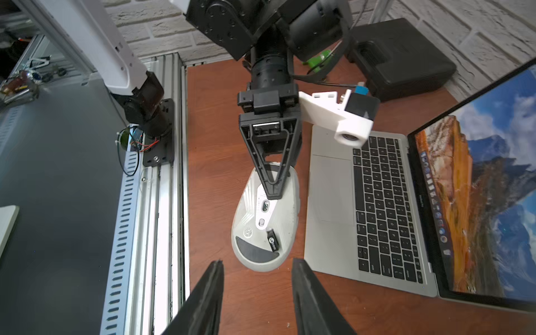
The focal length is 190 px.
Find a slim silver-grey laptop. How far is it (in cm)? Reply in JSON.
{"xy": [385, 203], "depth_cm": 36.7}
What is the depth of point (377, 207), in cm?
36.5
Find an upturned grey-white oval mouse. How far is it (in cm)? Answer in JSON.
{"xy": [281, 221], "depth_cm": 18.4}
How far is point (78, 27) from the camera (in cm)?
27.6
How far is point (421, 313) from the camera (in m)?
0.296
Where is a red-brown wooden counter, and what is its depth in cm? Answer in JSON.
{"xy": [221, 145], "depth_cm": 45.7}
